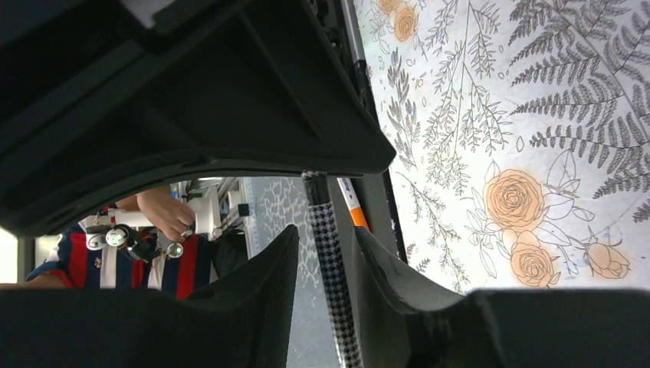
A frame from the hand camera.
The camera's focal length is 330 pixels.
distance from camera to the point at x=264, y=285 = 78 mm.
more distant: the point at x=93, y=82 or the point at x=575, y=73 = The point at x=575, y=73.
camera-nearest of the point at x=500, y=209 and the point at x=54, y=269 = The point at x=500, y=209.
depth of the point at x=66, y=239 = 980 mm.
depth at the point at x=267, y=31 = 112 mm.
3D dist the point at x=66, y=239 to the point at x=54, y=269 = 90 mm.
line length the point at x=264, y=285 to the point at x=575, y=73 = 195 mm.
